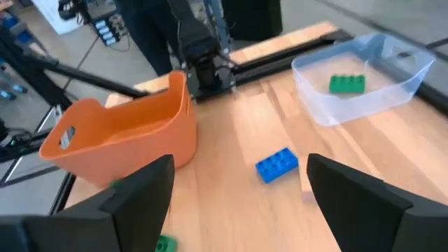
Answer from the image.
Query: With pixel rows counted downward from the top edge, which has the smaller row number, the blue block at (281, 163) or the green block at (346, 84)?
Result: the green block
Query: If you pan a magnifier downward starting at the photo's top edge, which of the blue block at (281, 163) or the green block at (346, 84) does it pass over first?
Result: the green block
